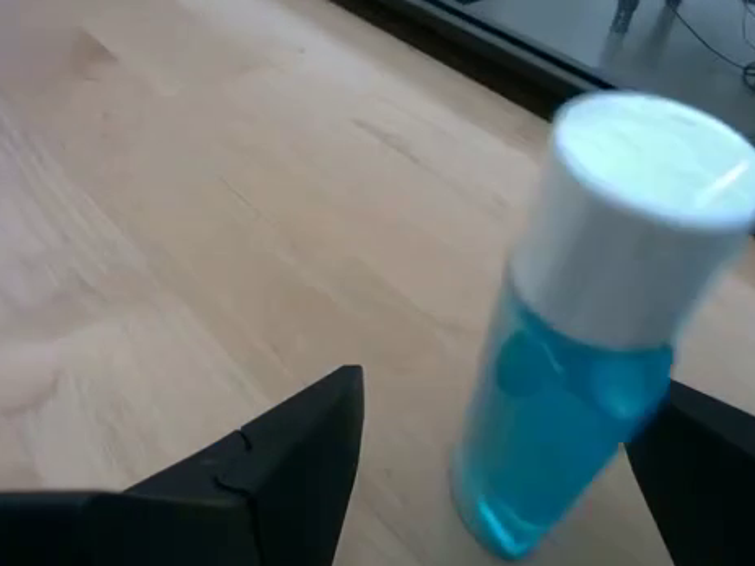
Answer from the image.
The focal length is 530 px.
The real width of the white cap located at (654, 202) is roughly 2.0 cm.
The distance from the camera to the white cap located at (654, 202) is 4.8 cm.
